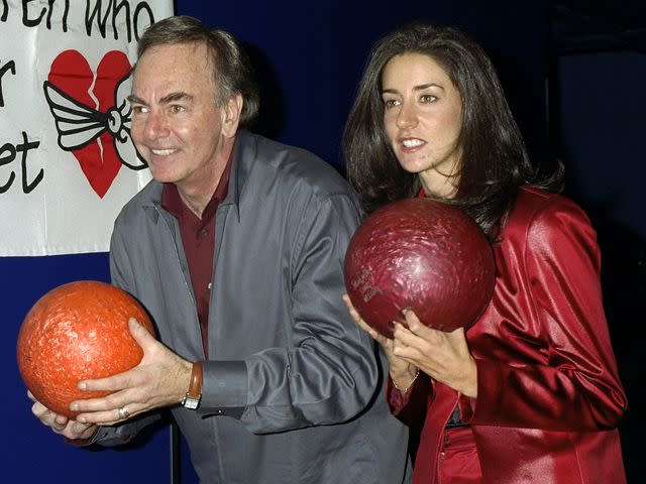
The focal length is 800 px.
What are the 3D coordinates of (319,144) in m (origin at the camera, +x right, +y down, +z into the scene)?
(-0.02, -0.45, 3.72)

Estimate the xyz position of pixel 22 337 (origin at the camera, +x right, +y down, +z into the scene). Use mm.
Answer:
(-602, 191, 1606)

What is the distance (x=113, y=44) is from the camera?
8.56 feet

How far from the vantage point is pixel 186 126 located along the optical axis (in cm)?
195

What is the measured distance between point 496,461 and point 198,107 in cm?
108

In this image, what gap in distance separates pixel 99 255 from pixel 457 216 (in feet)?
4.94

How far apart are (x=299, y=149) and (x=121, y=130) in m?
0.84

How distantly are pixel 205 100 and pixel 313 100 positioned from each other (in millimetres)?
1714

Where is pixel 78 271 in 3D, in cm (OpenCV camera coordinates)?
(-79, 10, 260)

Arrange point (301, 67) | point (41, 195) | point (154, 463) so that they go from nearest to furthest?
point (41, 195)
point (154, 463)
point (301, 67)

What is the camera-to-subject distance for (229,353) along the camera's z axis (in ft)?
6.40

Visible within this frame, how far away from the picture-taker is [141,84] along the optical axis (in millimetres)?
1932

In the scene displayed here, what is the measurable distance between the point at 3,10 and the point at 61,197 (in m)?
0.56

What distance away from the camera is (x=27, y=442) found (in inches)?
95.9

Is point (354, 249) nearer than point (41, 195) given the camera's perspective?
Yes

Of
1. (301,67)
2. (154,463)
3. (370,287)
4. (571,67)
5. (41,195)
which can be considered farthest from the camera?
(571,67)

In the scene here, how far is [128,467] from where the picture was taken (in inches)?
110

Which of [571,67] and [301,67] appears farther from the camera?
[571,67]

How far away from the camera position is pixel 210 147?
1999 mm

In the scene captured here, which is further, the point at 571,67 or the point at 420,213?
the point at 571,67

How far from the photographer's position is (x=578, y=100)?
9227 mm

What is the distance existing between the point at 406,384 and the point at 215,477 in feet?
1.87

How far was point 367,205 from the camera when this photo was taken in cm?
201
